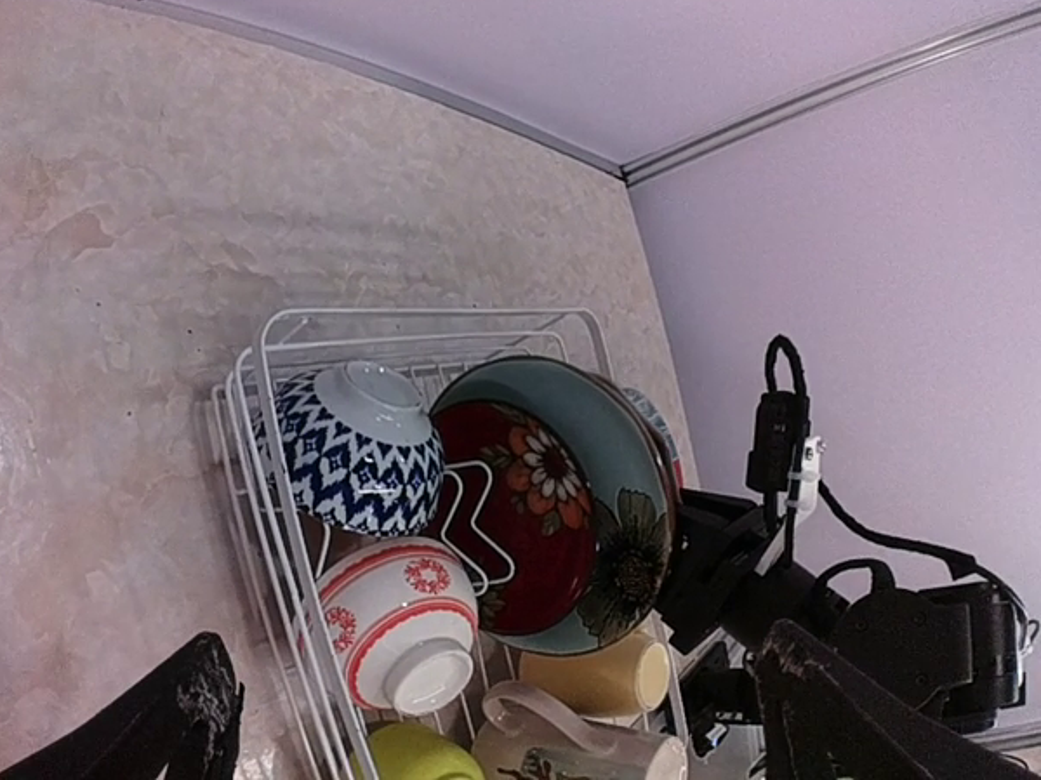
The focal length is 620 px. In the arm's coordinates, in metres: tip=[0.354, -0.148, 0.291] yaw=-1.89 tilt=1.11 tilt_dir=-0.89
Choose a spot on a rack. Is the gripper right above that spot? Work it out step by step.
Rack: at (383, 332)
Where the gripper would land: (107, 602)
Error right in the image ≈ 0.183 m
Error up in the image ≈ 0.218 m
Image right, in the arm's axes = (cos(yaw), sin(yaw)) = (cos(-1.89), sin(-1.89)) = (-0.314, -0.949)
Image up, in the arm's axes = (-sin(yaw), cos(yaw)) = (0.949, -0.314)
Move = error right × image right + error up × image up = 0.183 × (-0.314, -0.949) + 0.218 × (0.949, -0.314) = (0.149, -0.242) m
Target = tip + move = (0.354, -0.148) + (0.149, -0.242) = (0.503, -0.390) m
Length of the move = √(0.149² + (-0.242)²) = 0.284 m
Lined up (within 0.02 m)? 0.284 ≥ 0.02, so no
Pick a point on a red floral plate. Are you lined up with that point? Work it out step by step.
Red floral plate: at (522, 489)
Where the gripper would land: (107, 602)
Error right in the image ≈ 0.201 m
Error up in the image ≈ 0.081 m
Image right, in the arm's axes = (cos(yaw), sin(yaw)) = (cos(-1.89), sin(-1.89)) = (-0.314, -0.949)
Image up, in the arm's axes = (-sin(yaw), cos(yaw)) = (0.949, -0.314)
Move = error right × image right + error up × image up = 0.201 × (-0.314, -0.949) + 0.081 × (0.949, -0.314) = (0.014, -0.216) m
Target = tip + move = (0.354, -0.148) + (0.014, -0.216) = (0.368, -0.364) m
Length of the move = √(0.014² + (-0.216)²) = 0.216 m
Lined up (within 0.02 m)? 0.216 ≥ 0.02, so no
